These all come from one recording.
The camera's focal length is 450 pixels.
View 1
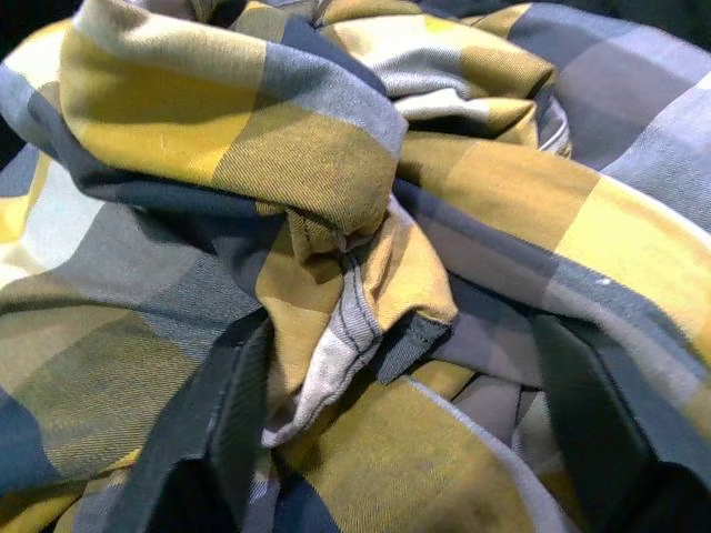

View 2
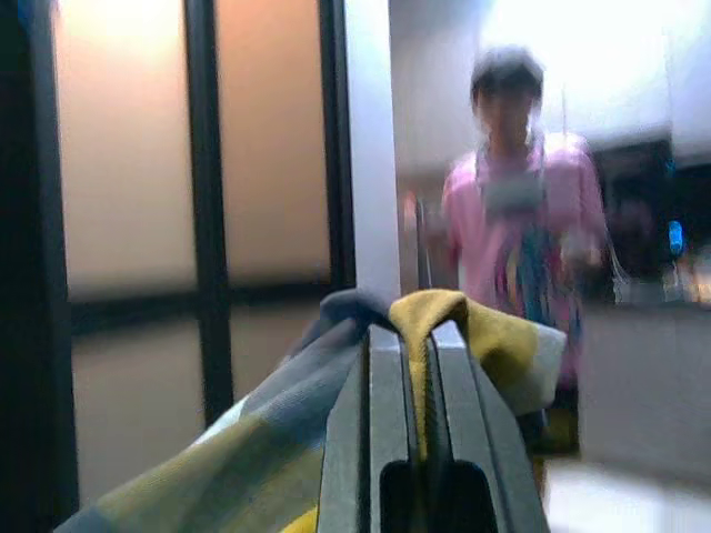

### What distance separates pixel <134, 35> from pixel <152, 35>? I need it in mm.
34

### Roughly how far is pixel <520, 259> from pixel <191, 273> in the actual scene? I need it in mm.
825

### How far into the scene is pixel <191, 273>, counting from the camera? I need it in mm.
876

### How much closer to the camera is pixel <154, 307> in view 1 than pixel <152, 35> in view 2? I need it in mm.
715

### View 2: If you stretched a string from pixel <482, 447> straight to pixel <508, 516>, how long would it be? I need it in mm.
10

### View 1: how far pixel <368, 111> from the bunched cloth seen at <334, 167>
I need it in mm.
15

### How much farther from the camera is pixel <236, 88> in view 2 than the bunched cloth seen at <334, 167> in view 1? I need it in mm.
847

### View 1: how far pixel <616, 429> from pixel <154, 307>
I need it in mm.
99

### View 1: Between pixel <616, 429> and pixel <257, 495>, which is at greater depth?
pixel <257, 495>

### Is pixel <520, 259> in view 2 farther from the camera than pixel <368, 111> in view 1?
yep

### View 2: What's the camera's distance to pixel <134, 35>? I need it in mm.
802

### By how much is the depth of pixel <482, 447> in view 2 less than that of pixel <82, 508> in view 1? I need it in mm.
27

